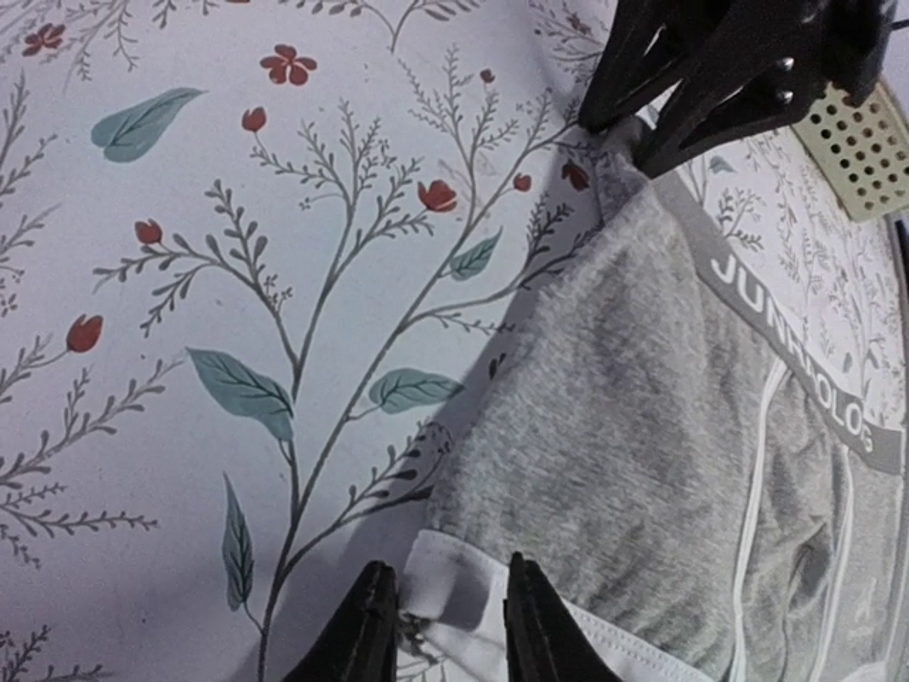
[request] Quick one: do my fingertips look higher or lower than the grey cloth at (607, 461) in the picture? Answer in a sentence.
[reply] In the picture, the fingertips appear lower than the grey cloth at (607, 461).
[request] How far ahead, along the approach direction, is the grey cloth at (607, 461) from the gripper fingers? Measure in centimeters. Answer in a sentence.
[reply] The approach-axis offset between the TCP and the grey cloth is 3.3 centimetres.
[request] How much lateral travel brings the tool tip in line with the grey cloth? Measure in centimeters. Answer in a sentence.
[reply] The arm's lateral step to align the jaws with the grey cloth is 4.1 centimetres right.
